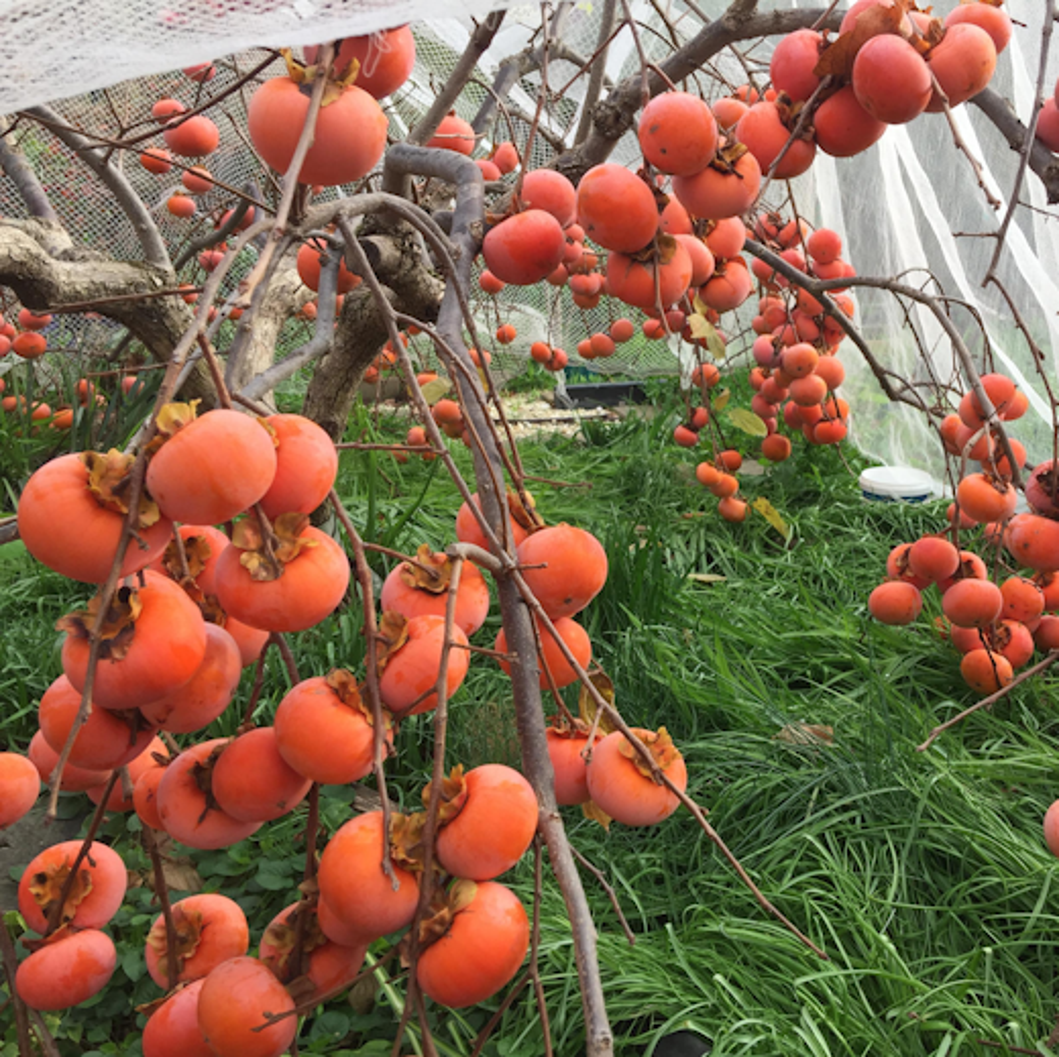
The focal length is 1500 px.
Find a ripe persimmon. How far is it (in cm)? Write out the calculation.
Pixel: (86, 518)
Endpoints: (23, 489), (161, 550)
Size in pixels = √((161 − 23)² + (550 − 489)²) = 151 px
Actual size ≈ 7.6 cm
Depth = focal length × actual size ÷ size in pixels = 1500 × 7.6 ÷ 151 = 75.5 cm
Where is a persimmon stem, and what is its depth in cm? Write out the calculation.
Pixel: (163, 907)
Endpoints: (145, 823), (176, 984)
Size in pixels = √((176 − 145)² + (984 − 823)²) = 164 px
Actual size ≈ 9.6 cm
Depth = focal length × actual size ÷ size in pixels = 1500 × 9.6 ÷ 164 = 87.8 cm
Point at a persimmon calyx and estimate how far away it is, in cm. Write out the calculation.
Pixel: (110, 624)
Endpoints: (58, 630), (141, 609)
Size in pixels = √((141 − 58)² + (630 − 609)²) = 86 px
Actual size ≈ 4.4 cm
Depth = focal length × actual size ÷ size in pixels = 1500 × 4.4 ÷ 86 = 76.7 cm
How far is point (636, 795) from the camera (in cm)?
85.7
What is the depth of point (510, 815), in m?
0.788
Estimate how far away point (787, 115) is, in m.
0.958
